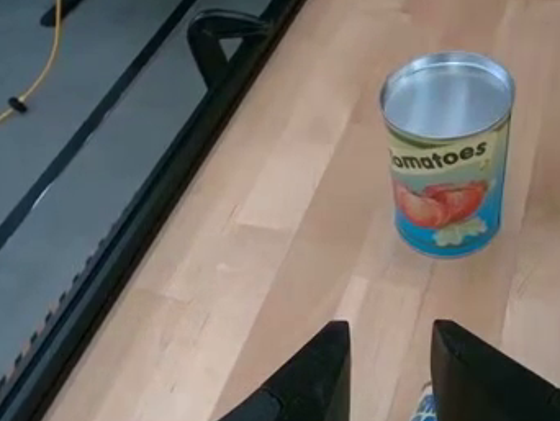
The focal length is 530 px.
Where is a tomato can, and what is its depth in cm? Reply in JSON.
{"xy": [447, 154], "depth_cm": 26.0}
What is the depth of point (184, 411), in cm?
30.0
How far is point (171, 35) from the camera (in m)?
2.221
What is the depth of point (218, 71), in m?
0.491
